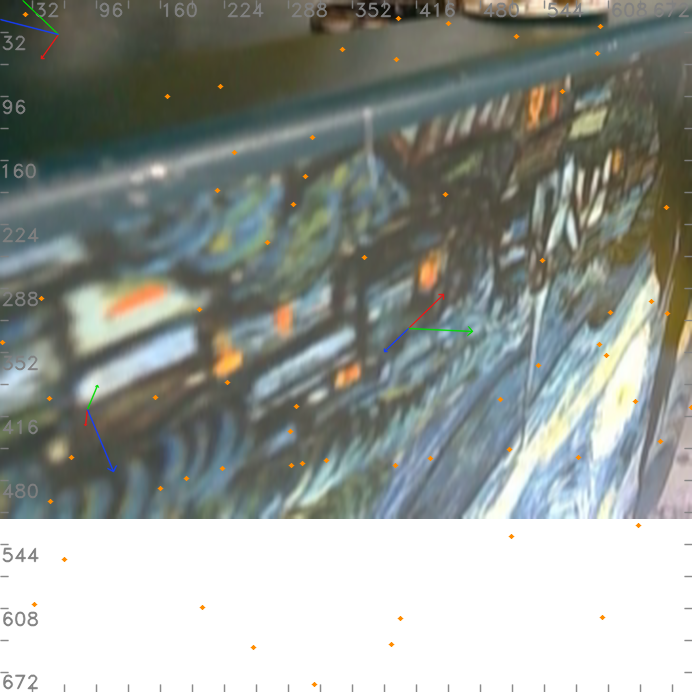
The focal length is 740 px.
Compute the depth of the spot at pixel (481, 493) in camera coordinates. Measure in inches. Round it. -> 3in.
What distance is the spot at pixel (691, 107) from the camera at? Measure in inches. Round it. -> That's 4in.
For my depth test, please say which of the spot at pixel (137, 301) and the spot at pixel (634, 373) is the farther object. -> The spot at pixel (634, 373) is further away.
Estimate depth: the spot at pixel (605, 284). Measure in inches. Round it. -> Roughly 4in.
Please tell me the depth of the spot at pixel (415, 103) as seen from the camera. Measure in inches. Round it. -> It's about 2in away.
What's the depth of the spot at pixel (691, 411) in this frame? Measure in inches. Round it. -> Depth: 26in.
